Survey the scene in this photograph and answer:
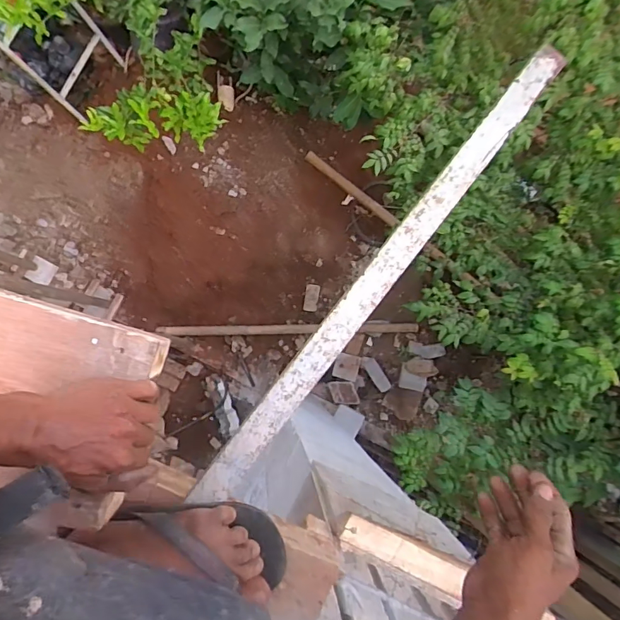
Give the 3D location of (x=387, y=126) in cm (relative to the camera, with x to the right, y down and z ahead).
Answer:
(26.6, -63.1, 157.3)

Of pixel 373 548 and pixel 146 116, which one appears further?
pixel 146 116

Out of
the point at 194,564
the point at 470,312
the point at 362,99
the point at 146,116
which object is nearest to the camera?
the point at 194,564

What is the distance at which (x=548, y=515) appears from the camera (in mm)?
364

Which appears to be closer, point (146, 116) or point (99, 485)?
point (99, 485)

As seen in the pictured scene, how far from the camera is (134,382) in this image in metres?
0.400

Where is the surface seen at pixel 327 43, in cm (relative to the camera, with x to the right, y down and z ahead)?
(6.9, -105.4, 181.1)

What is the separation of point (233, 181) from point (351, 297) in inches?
97.22

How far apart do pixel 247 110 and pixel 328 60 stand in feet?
2.603

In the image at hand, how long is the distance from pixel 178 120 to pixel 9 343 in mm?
1721

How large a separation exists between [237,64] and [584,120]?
1.366 meters

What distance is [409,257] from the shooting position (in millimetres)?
505

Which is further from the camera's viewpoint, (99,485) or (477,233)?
(477,233)

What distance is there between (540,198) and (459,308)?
0.589 m

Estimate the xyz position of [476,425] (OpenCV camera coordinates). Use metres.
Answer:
(0.650, 0.453, 1.787)

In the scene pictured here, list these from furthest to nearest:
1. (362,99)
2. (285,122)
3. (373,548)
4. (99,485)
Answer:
(285,122)
(362,99)
(373,548)
(99,485)

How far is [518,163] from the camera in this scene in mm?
1770

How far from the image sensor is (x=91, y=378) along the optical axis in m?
0.405

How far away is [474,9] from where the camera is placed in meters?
1.570

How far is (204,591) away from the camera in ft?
0.853

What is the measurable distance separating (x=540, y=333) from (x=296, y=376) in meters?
1.154

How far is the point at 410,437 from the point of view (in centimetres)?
192.9

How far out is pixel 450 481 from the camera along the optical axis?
6.284 feet
